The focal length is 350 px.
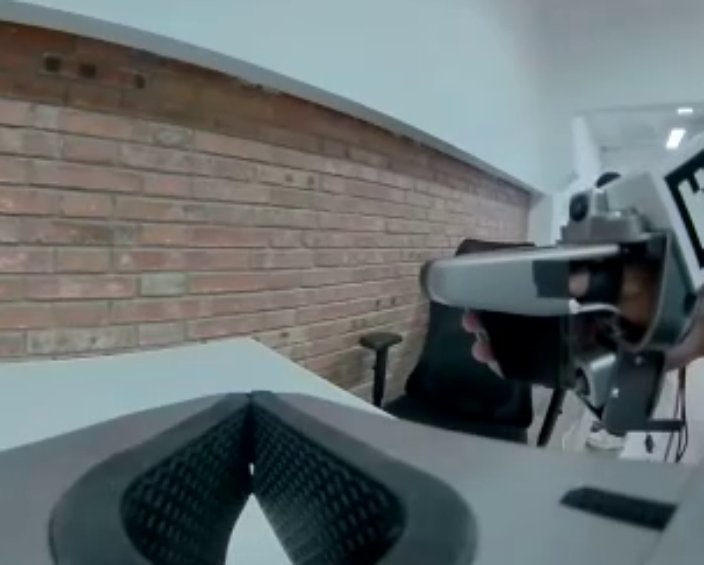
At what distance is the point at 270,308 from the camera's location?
3.132ft

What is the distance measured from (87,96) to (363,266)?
0.982 meters

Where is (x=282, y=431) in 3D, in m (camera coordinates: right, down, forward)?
(-0.018, 0.043, 0.097)

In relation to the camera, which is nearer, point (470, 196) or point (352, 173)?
point (352, 173)

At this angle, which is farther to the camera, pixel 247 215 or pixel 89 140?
pixel 247 215

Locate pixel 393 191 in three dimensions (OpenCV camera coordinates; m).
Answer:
(0.166, -0.341, 1.332)

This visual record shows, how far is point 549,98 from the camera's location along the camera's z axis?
286.7 centimetres

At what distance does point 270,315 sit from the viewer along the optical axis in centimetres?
95.9

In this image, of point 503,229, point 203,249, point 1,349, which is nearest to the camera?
point 1,349

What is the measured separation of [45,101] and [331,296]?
0.945m

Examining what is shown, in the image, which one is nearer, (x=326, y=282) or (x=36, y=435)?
(x=36, y=435)

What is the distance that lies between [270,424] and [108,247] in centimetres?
68.3

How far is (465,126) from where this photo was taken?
4.808ft

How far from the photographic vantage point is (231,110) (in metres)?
0.751

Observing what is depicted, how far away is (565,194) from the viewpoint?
3.119 m

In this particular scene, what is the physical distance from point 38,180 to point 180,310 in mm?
422

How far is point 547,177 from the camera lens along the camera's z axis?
2793 millimetres

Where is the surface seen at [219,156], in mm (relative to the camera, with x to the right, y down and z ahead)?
(-306, -299, 751)

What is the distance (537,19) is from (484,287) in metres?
3.700

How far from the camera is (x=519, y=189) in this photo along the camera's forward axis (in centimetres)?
267.9

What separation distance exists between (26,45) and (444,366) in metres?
1.608

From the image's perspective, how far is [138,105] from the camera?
1.890 feet

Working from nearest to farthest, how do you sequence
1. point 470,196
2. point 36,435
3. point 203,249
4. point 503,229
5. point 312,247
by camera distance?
point 36,435 < point 203,249 < point 312,247 < point 470,196 < point 503,229
